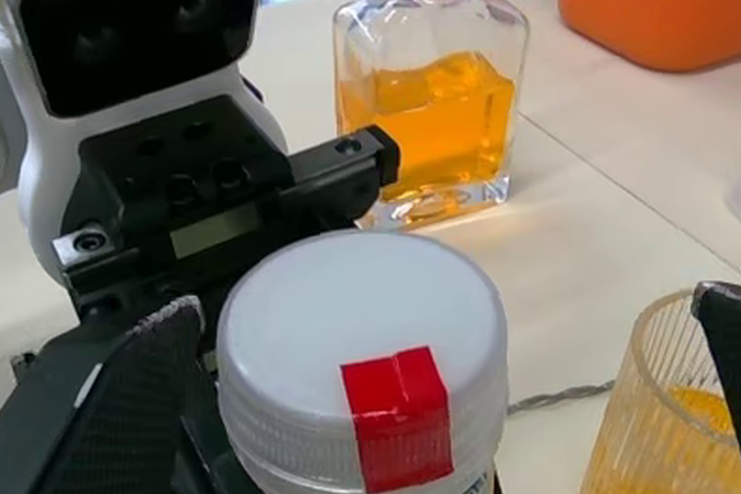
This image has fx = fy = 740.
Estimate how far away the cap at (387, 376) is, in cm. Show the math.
Real size: about 3.3 cm
Edges: (220, 381), (506, 373)
Size in pixels = sqrt((506 - 220)^2 + (381 - 373)^2) = 286 px
Distance = focal length * real size / size in pixels = 740 * 3.3 / 286 = 8.5 cm
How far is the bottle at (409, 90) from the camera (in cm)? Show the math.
Real size: about 9.6 cm
Edges: (337, 93), (517, 88)
Size in pixels = sqrt((517 - 337)^2 + (93 - 88)^2) = 180 px
Distance = focal length * real size / size in pixels = 740 * 9.6 / 180 = 39.5 cm
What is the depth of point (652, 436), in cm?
22.6
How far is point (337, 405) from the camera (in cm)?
7.6
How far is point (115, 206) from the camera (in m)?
0.138
